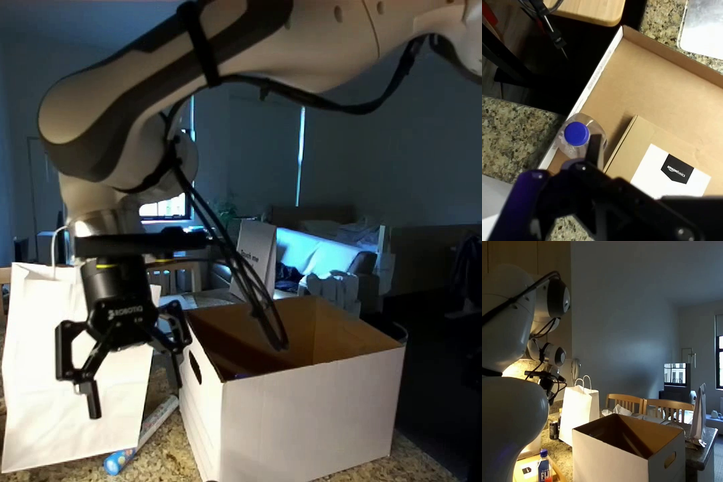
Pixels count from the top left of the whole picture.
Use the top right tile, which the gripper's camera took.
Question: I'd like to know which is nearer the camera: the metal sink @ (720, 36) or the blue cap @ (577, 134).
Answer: The blue cap

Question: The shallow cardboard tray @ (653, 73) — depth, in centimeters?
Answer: 51.2 centimeters

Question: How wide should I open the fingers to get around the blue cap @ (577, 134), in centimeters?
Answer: 3.1 centimeters

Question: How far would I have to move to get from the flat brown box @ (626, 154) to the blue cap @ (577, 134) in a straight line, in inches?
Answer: 6.7 inches

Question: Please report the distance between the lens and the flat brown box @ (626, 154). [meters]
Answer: 0.453 meters

